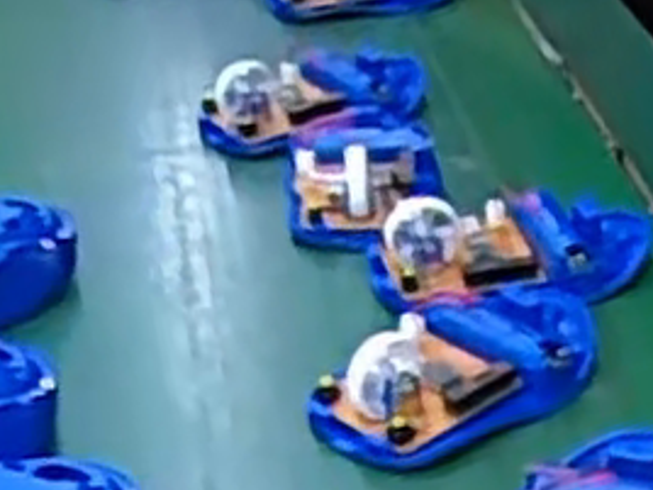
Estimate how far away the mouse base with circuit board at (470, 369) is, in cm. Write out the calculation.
Endpoints: (312, 433), (591, 311)
True size ≈ 9.6 cm
Size in the image = √((591 - 312)² + (433 - 311)²) = 305 px
Focal length ≈ 1610 px
Distance = focal length · true size / size in the image = 1610 · 9.6 / 305 = 50.7 cm
